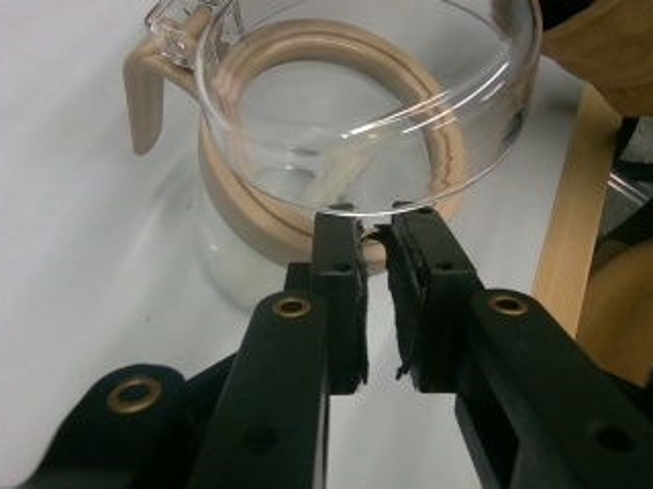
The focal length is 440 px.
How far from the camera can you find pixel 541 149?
279mm

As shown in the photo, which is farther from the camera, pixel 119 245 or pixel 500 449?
pixel 119 245

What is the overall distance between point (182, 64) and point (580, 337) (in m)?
0.266

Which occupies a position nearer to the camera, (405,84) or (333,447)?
(405,84)

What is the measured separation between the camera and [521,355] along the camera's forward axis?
61 millimetres

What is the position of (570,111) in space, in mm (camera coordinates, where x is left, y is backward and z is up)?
(-170, -301, 93)

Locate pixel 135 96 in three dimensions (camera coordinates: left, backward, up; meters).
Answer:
(0.062, -0.146, 0.048)

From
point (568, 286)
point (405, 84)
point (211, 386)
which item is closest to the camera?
point (211, 386)

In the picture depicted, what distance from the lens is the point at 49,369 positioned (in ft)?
0.554

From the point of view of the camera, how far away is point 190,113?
0.222 m

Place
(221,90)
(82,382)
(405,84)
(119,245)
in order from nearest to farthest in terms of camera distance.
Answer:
1. (221,90)
2. (405,84)
3. (82,382)
4. (119,245)

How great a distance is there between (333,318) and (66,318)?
14.2cm

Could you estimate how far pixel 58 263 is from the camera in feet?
0.599

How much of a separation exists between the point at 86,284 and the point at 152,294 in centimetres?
2.5

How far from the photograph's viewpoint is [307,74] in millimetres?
135

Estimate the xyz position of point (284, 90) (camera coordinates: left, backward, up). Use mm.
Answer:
(12, -131, 45)

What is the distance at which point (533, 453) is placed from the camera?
53 mm

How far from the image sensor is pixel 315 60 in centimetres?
13.7

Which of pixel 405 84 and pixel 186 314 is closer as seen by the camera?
pixel 405 84

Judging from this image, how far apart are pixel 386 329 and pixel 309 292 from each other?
0.454 feet

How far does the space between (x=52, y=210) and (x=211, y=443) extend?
6.96 inches

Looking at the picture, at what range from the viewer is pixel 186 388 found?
0.204 ft

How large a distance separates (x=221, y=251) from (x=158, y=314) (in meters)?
0.038
